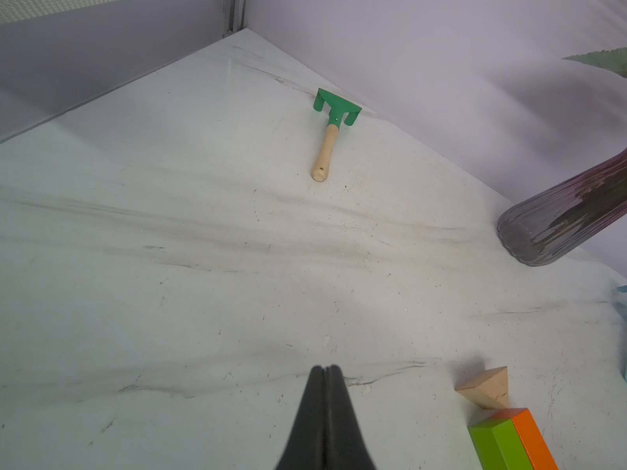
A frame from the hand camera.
What's the distance from my viewpoint to the bare tan prism located at (487, 389), in mm?
Close to 253 millimetres.
Could you estimate how much farther the surface at (607, 237) is from the camera than the surface at (128, 210), in mm?
Something like 240 millimetres.
Quick one: depth of the surface at (316, 33), in mm?
The depth is 488 millimetres.
The surface at (43, 252) vs the surface at (238, 180): is the first one farther from the camera? (yes/no)
no
Where along the depth axis is the surface at (533, 264), counting from the camera, in mm?
The depth is 414 millimetres.
How much distance lies between the surface at (607, 237) and the bare tan prism located at (487, 389), point to point, in mm?
~509 millimetres
From the camera, how far is the surface at (425, 138), in mm?
Maybe 526 millimetres.
How far do you reckon the surface at (316, 33) is from the surface at (238, 180), in mm?
My estimate is 349 millimetres.
